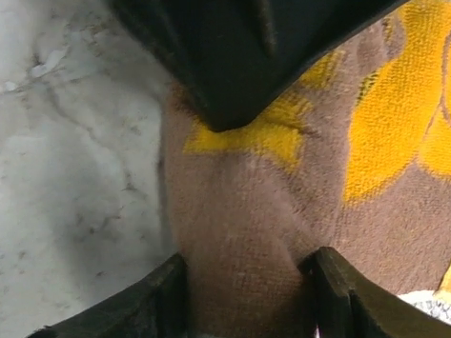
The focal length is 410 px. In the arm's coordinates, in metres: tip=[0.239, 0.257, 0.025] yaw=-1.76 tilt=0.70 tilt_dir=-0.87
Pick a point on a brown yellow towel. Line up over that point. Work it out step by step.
Brown yellow towel: at (376, 167)
Going straight down, the gripper lands at: (255, 253)
Error right in the picture ~ 0.049 m
Error up in the picture ~ 0.028 m
Picture right, in the arm's axes = (cos(yaw), sin(yaw)) = (cos(-1.76), sin(-1.76)) = (-0.188, -0.982)
Picture up, in the arm's axes = (-sin(yaw), cos(yaw)) = (0.982, -0.188)
Move = error right * picture right + error up * picture up = 0.049 * (-0.188, -0.982) + 0.028 * (0.982, -0.188) = (0.018, -0.053) m
Target = tip + move = (0.239, 0.257) + (0.018, -0.053) = (0.257, 0.204) m
Distance to move = sqrt(0.018**2 + (-0.053)**2) = 0.056 m
Lined up before moving (within 0.02 m)? 0.056 >= 0.02, so no
